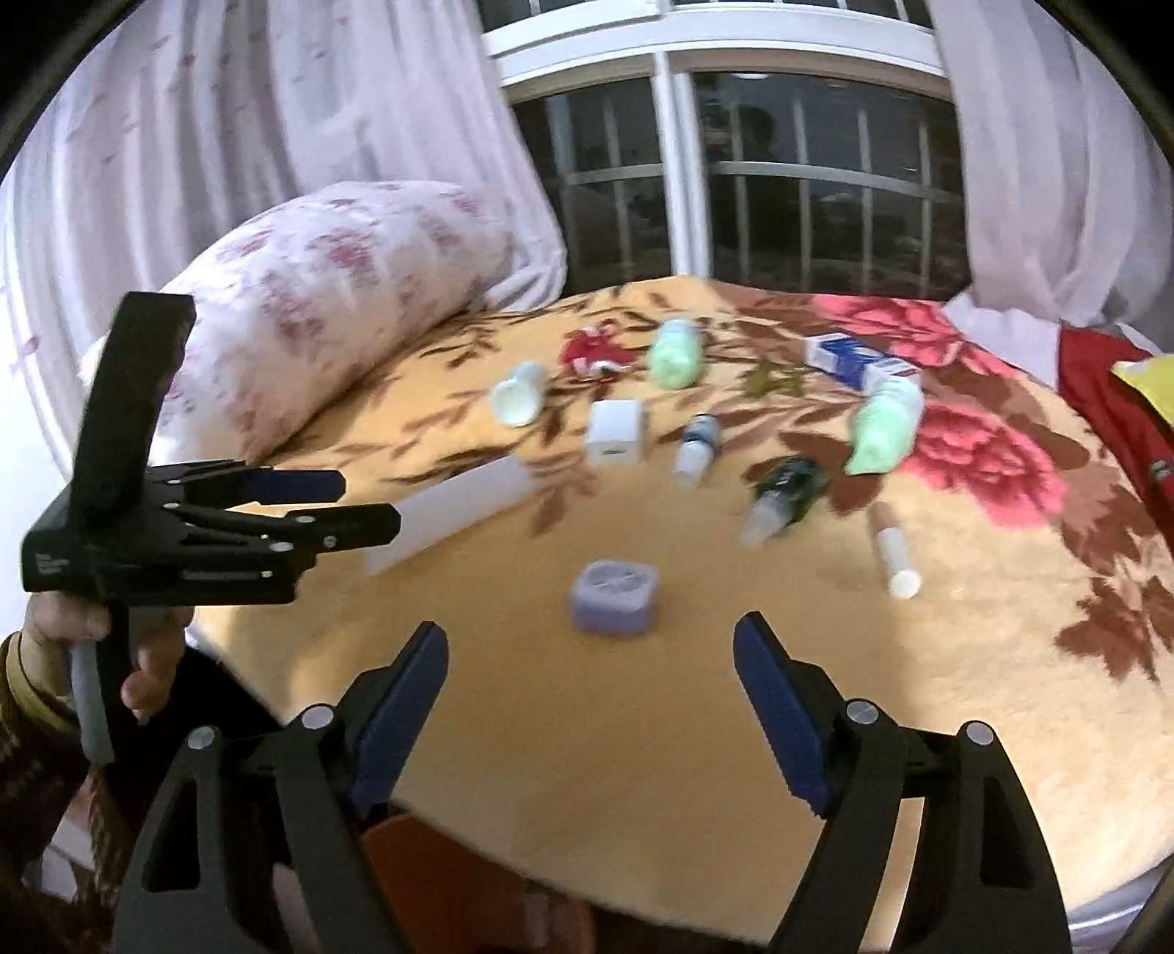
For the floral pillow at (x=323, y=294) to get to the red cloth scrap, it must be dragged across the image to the right.
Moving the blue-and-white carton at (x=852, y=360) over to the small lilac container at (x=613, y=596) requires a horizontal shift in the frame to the left.
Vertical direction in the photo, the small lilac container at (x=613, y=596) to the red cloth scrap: up.
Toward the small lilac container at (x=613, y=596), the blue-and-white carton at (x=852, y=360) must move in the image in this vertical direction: down.
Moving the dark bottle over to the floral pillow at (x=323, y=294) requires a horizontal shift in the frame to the left.
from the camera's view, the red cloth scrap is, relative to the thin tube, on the left.
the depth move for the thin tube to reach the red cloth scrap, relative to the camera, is farther
